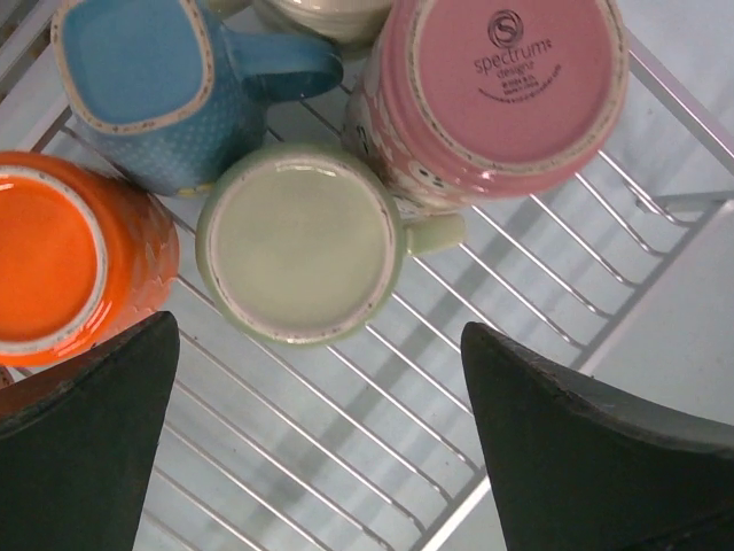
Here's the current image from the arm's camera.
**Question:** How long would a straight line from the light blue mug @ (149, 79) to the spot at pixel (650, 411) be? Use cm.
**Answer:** 16.4

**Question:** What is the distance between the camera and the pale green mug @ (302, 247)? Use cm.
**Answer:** 18.4

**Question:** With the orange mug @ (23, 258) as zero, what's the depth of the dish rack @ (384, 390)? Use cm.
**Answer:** 16.0

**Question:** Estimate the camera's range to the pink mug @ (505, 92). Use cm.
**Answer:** 16.7

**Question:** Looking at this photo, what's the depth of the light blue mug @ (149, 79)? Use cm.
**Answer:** 15.7

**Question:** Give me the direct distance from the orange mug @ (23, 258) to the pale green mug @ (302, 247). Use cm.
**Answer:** 10.4

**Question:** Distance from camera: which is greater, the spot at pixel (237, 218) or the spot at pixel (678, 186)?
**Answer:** spot at pixel (678, 186)

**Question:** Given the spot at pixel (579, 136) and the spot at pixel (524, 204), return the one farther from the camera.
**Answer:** spot at pixel (524, 204)

